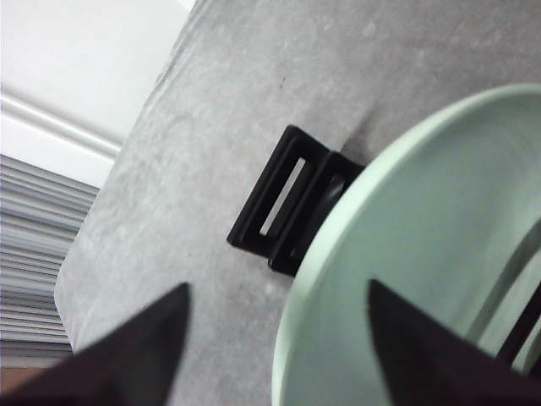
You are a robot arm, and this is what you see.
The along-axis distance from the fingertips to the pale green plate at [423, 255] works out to 1.8 inches.
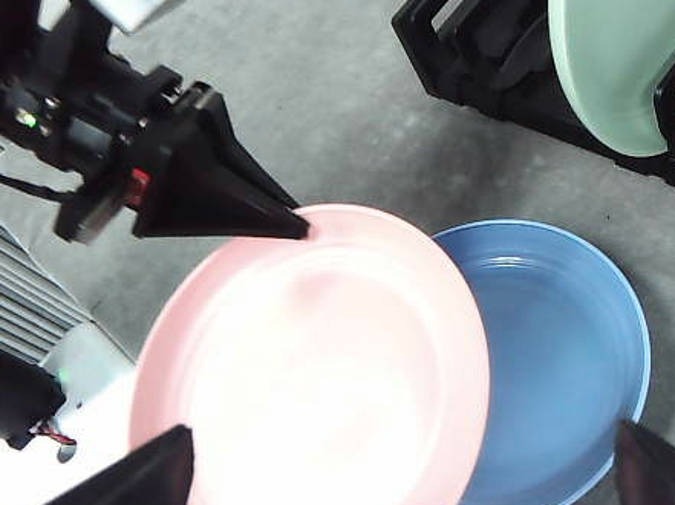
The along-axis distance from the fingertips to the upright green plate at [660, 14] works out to 13.4 inches.
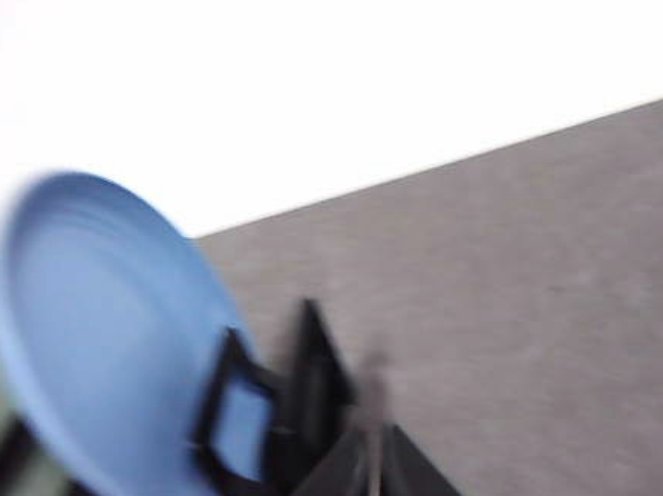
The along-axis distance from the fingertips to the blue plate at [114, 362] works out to 8.6 inches.
